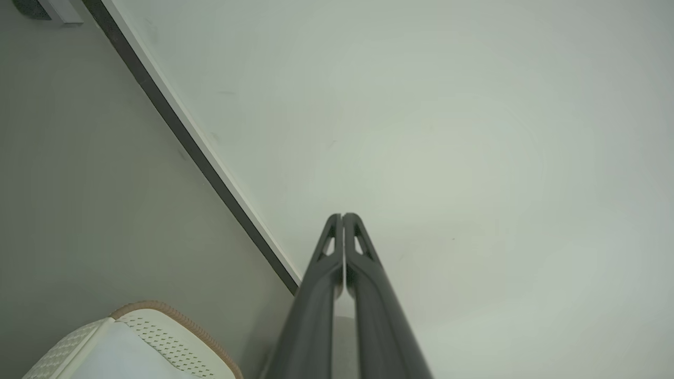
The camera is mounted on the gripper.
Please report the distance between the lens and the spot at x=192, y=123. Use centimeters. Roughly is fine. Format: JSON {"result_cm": 65}
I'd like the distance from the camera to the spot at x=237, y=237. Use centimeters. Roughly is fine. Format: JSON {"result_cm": 78}
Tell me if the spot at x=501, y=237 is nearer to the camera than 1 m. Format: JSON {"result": true}
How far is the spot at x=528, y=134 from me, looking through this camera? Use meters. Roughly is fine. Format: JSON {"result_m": 0.58}
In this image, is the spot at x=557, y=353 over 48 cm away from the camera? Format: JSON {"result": true}
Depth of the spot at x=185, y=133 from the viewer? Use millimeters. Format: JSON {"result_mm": 664}
